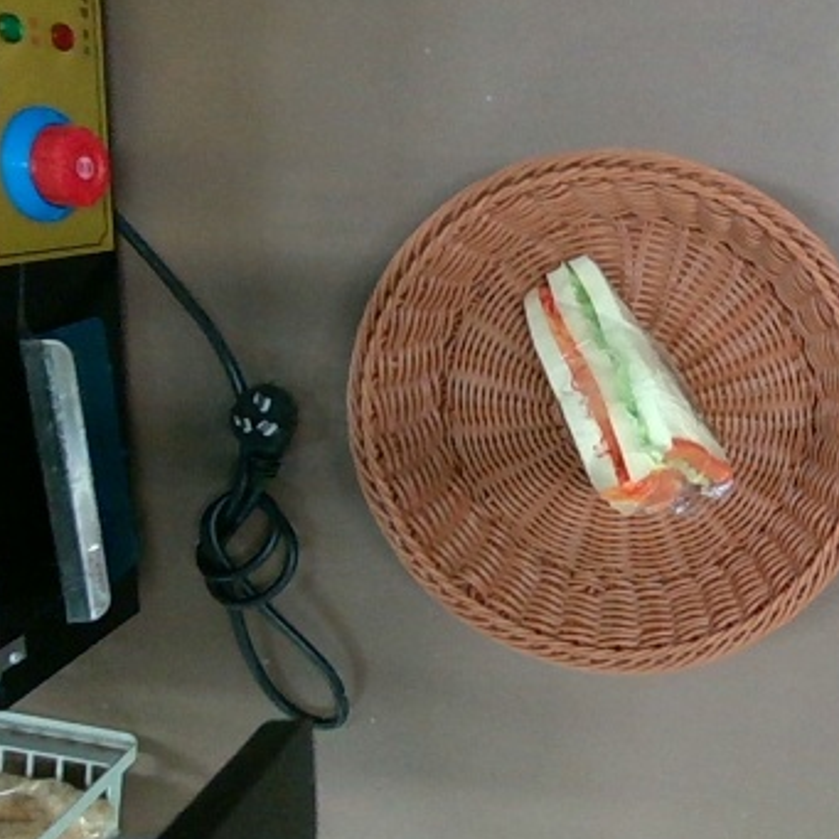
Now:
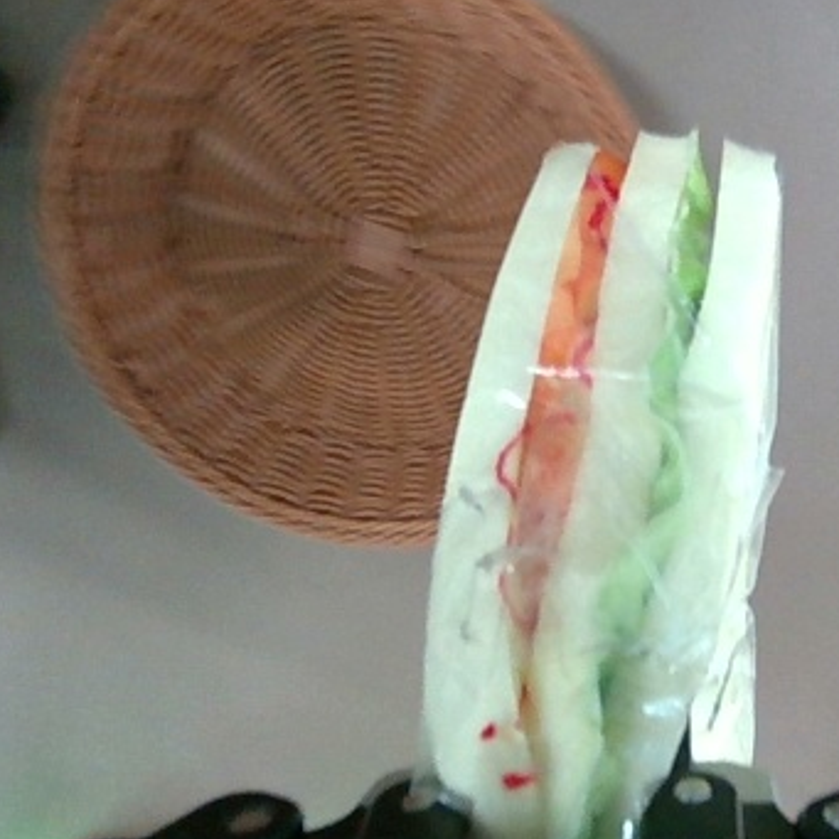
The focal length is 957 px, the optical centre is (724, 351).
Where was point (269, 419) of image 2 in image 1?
[582, 586]
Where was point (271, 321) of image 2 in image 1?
[556, 503]
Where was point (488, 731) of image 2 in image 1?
moved
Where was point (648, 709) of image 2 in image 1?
moved
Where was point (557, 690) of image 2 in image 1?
moved
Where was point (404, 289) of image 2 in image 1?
hidden
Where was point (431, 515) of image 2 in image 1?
[750, 614]
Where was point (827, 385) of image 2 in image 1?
out of view
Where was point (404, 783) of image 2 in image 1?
on the gripper
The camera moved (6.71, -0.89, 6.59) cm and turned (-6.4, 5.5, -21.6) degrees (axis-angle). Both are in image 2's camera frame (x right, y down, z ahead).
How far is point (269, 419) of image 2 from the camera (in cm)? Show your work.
Same point in image 1: (582, 586)
Lens distortion: small
Without the rotation = (582, 586) rotated by (6.4, -5.5, 21.6) degrees = (434, 396)
Disparity in x = 434 - 269 = 165 px
Pixels from centre = 434 - 724 = -290 px
Depth = (focal length * move right - pixels from centre * move ahead) / disparity = (957 * 6.71 - (-290) * 6.59) / 165 = (6421.47 - (-1911.1)) / 165 = 8332.57 / 165 = 50.5 cm
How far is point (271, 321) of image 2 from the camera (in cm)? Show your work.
Same point in image 1: (556, 503)
Lens distortion: small
Without the rotation = (556, 503) rotated by (6.4, -5.5, 21.6) degrees = (438, 309)
Disparity in x = 438 - 271 = 167 px
Pixels from centre = 438 - 724 = -286 px
Depth = (focal length * move right - pixels from centre * move ahead) / disparity = (957 * 6.71 - (-286) * 6.59) / 167 = (6421.47 - (-1884.74)) / 167 = 8306.21 / 167 = 49.7 cm
